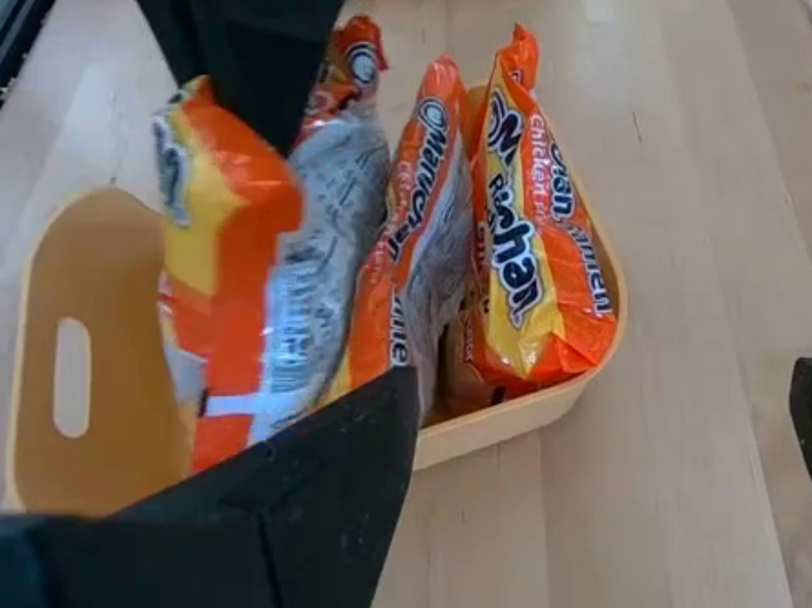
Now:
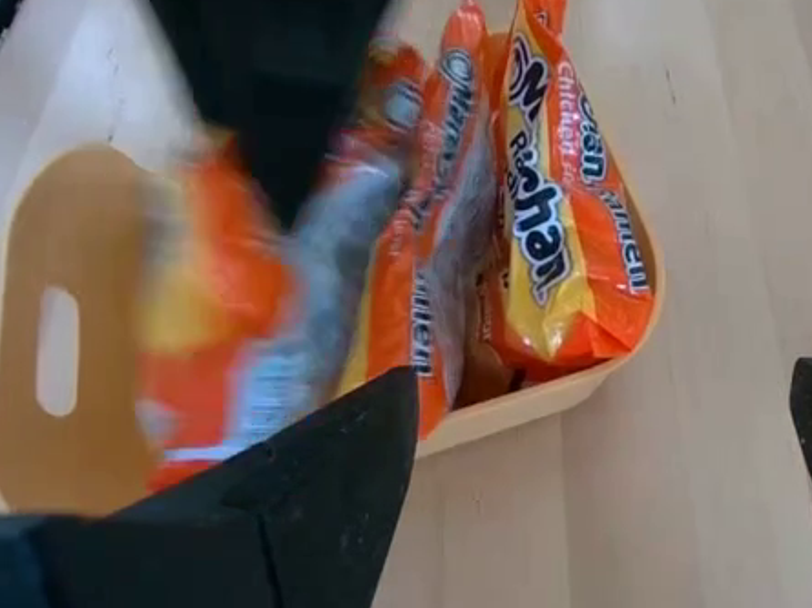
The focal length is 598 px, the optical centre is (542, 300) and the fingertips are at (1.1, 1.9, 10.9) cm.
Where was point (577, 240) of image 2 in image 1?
[548, 269]
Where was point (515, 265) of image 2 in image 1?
[494, 293]
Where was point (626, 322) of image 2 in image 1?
[592, 341]
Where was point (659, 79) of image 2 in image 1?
[625, 123]
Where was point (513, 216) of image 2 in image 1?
[492, 249]
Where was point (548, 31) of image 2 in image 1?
[521, 88]
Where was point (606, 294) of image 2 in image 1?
[574, 317]
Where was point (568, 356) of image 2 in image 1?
[542, 373]
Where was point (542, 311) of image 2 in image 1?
[518, 333]
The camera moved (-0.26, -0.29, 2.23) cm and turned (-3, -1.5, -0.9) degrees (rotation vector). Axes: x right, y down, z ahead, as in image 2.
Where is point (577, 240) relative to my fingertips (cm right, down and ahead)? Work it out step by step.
Match in image 1: (548, 269)
Lens distortion: small
Corrected for the turn = (548, 269) rotated by (3, 1.5, 0.9) degrees = (564, 238)
Shift in x = 564 − 577 = -13 px
Pixels from centre = 564 − 542 = 22 px
Depth = (focal length × move right − pixels from centre × move ahead) ÷ shift = (598 × (-0.26) − 22 × 2.23) ÷ (-13) = (-155.48 − 49.06) ÷ (-13) = -204.54 ÷ (-13) = 15.7 cm
Right of the camera = (x − centre x) × depth ÷ focal length = (577 − 542) × 15.7 ÷ 598 = 0.9 cm
Down from the camera = (y − centre y) × depth ÷ focal length = (240 − 300) × 15.7 ÷ 598 = -1.6 cm
Offset = (right, down, depth) − fingertips = (0.9, -1.6, 15.7) − (1.1, 1.9, 10.9) = (-0.2, -3.5, 4.8) cm
If I closed now, would that point be between the fingertips? no
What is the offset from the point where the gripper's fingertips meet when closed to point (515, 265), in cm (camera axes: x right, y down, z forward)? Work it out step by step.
Match in image 1: (494, 293)
Lens distortion: small
Corrected for the turn = (494, 293) rotated by (3, 1.5, 0.9) degrees = (510, 261)
Shift in x = 510 − 515 = -5 px, too small to triangulate
Depth ≈ 17.2 cm
Right of the camera = (x − centre x) × depth ÷ focal length = (515 − 542) × 17.2 ÷ 598 = -0.8 cm
Down from the camera = (y − centre y) × depth ÷ focal length = (265 − 300) × 17.2 ÷ 598 = -1.0 cm
Offset = (right, down, depth) − fingertips = (-0.8, -1.0, 17.2) − (1.1, 1.9, 10.9) = (-1.9, -2.9, 6.3) cm
If I closed now, would that point be between the fingertips? no
